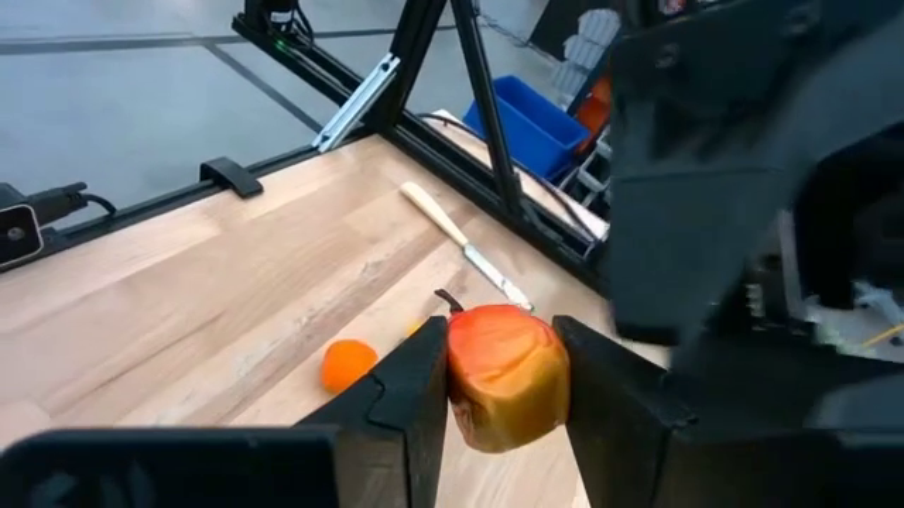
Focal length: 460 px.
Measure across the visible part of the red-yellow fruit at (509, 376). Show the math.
True size ≈ 3.0 cm
Endpoints: (509, 305), (509, 449)
Apparent size = 449 - 305 = 144 px
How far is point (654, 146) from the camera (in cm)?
9.8
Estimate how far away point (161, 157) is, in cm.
159.8
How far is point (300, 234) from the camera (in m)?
0.442
